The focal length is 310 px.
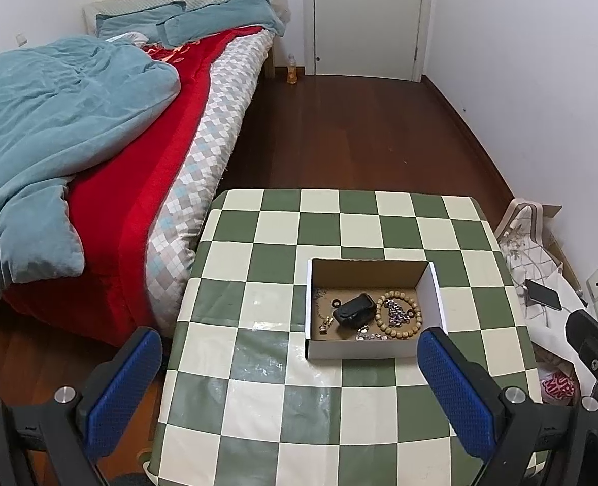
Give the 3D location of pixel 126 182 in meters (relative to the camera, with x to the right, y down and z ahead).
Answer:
(-0.345, -0.121, 0.549)

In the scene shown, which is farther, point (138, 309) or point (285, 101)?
point (285, 101)

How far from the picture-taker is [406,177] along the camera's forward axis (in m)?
1.296

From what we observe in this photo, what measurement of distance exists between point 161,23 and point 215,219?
181.5 cm

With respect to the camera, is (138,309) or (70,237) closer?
(70,237)

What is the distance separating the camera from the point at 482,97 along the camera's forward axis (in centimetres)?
127.1

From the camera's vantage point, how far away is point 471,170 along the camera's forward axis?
1354mm

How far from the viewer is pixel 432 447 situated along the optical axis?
30.2 cm

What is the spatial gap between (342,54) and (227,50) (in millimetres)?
1112

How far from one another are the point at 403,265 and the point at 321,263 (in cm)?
11.4

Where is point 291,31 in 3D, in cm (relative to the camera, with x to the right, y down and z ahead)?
(-3.8, -146.9, 180.5)

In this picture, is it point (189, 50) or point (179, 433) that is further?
point (189, 50)

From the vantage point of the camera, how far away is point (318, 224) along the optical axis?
539 millimetres

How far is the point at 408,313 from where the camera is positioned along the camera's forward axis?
425 mm

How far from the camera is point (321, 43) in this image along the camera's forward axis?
188.5 cm

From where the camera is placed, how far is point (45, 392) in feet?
2.190

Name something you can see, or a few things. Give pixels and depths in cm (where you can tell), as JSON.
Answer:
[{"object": "bed", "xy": [93, 157], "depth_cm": 55.0}, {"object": "green-and-cream checkered table", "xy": [275, 406], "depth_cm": 34.6}, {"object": "shallow cardboard box", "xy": [374, 270], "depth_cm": 42.0}, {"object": "black case", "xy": [354, 311], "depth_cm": 37.7}, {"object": "wooden bead bracelet", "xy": [400, 316]}]

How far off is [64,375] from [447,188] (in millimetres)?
1651
